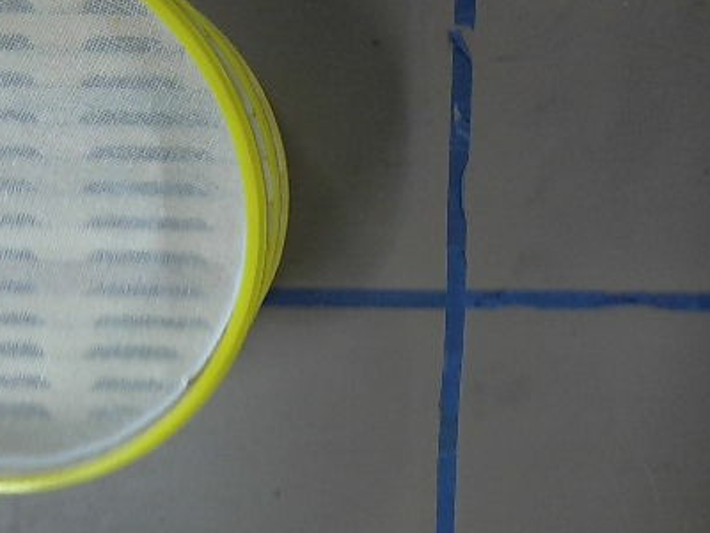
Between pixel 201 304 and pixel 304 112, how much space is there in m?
0.128

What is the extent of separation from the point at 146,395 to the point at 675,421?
27.9cm

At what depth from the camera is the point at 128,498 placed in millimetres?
444

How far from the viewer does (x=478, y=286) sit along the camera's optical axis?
0.429 meters

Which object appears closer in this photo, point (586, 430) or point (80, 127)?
point (80, 127)

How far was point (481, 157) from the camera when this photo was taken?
0.420 meters

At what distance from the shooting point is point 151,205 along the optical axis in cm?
33.2

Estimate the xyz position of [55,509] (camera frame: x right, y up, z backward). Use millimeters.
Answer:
(-167, -135, -445)

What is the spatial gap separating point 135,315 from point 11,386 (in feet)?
0.203

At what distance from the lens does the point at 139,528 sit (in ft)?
1.465

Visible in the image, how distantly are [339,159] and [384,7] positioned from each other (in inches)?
2.94

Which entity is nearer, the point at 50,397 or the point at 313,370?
the point at 50,397

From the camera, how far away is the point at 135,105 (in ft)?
1.066

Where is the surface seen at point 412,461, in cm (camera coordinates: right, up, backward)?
(3.1, -10.5, -44.3)

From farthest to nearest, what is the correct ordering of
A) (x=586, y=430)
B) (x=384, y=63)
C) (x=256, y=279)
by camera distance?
(x=586, y=430)
(x=384, y=63)
(x=256, y=279)

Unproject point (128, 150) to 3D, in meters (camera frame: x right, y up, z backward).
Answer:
(-0.090, 0.046, -0.329)

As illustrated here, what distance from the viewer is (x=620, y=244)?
0.427 metres

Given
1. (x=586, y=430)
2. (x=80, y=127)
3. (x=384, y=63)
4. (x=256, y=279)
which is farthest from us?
(x=586, y=430)

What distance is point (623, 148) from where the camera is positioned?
0.420 metres

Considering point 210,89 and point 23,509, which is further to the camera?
point 23,509

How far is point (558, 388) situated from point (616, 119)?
139 mm

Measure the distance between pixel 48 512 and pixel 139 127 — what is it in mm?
241

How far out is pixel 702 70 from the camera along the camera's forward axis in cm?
41.6
